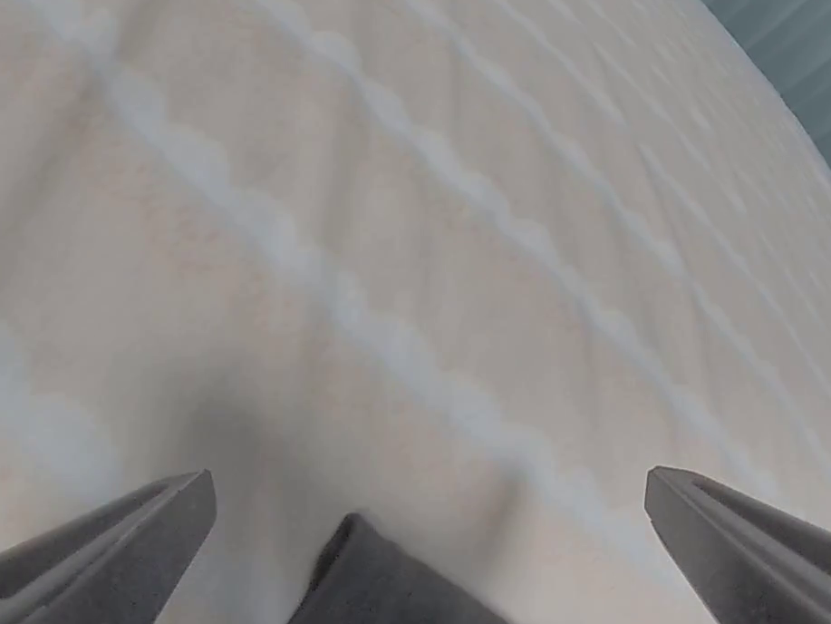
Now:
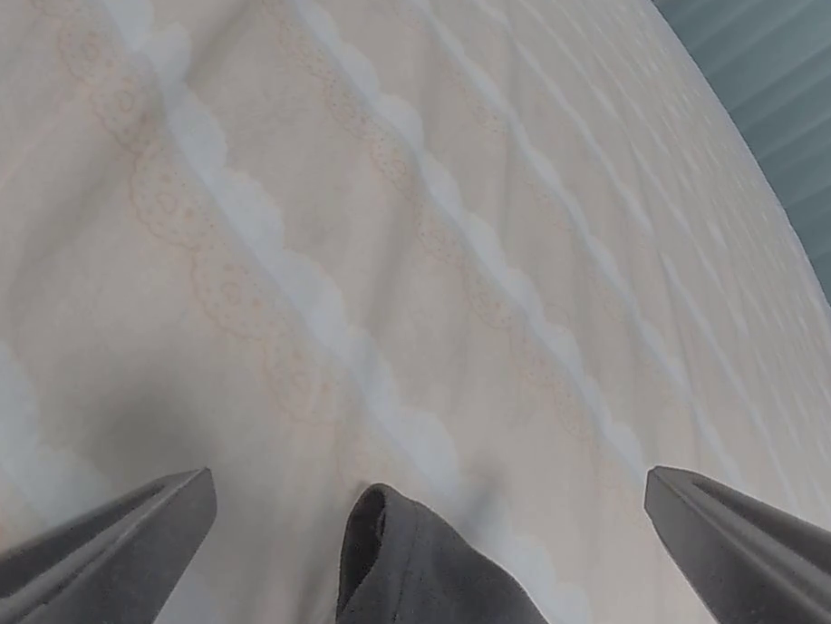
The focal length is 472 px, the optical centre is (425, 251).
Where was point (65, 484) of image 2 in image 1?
[60, 421]
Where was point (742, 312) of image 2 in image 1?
[738, 194]
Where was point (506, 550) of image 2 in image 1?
[497, 440]
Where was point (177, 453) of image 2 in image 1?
[159, 384]
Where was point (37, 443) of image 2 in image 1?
[32, 390]
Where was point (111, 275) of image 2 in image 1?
[76, 234]
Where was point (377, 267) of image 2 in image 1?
[327, 188]
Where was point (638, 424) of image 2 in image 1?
[631, 309]
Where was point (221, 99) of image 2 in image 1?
[155, 65]
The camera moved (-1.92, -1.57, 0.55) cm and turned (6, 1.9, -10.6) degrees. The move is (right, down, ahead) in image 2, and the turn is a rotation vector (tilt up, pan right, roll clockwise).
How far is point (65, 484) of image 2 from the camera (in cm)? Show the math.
Same point in image 1: (60, 421)
Lens distortion: too large to triangulate
Depth by eye ≈ 7.4 cm
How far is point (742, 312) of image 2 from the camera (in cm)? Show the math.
Same point in image 1: (738, 194)
Lens distortion: too large to triangulate
Depth by eye ≈ 38.3 cm
